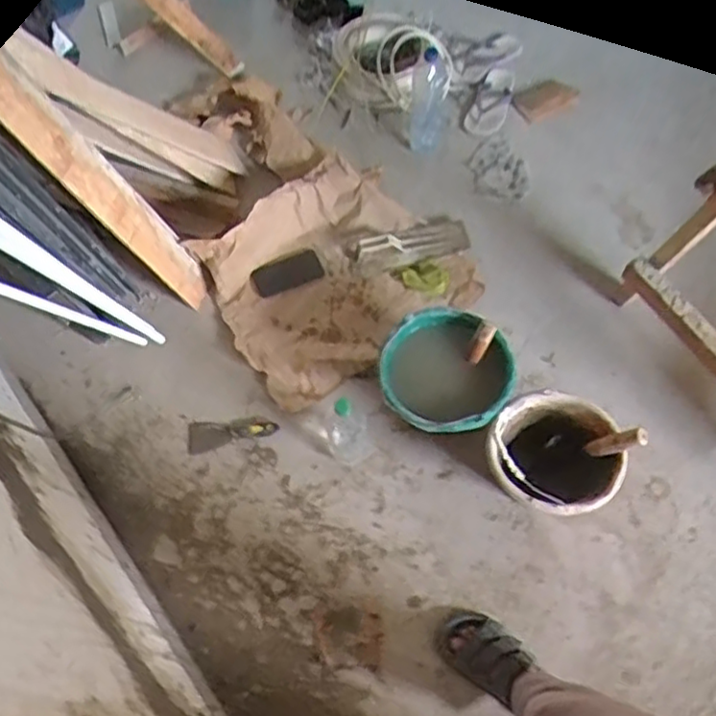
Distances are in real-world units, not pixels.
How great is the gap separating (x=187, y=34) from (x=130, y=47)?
0.353 metres

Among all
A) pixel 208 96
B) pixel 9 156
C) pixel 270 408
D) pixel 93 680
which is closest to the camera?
pixel 93 680

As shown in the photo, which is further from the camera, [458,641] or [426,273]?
[426,273]

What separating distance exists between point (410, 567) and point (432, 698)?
23.8 cm

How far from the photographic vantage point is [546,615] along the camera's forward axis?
1.341 metres

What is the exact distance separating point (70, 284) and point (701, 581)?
4.536 ft

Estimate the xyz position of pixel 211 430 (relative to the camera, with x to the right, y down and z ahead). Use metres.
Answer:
(-0.327, 0.162, 1.537)

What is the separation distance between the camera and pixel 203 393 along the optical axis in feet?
5.314

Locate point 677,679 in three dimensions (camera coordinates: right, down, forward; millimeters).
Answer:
(598, 601, 1287)

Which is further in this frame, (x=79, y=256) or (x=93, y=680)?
(x=79, y=256)

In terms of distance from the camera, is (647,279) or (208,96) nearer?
(647,279)

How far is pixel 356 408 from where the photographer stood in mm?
1479

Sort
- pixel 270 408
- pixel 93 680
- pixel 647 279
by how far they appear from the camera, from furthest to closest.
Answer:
pixel 270 408
pixel 647 279
pixel 93 680

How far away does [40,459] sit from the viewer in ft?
4.285

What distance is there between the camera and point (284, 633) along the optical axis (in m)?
1.342

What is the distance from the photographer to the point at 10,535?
907 millimetres

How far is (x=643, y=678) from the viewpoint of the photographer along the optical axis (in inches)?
50.94

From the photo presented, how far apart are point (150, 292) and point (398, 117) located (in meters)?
0.794

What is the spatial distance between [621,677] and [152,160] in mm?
1520

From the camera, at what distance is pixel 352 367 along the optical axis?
1.584 metres

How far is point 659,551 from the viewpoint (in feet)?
4.534

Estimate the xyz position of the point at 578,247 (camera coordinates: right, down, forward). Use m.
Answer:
(0.564, -0.284, 1.759)

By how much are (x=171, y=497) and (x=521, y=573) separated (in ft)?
2.427
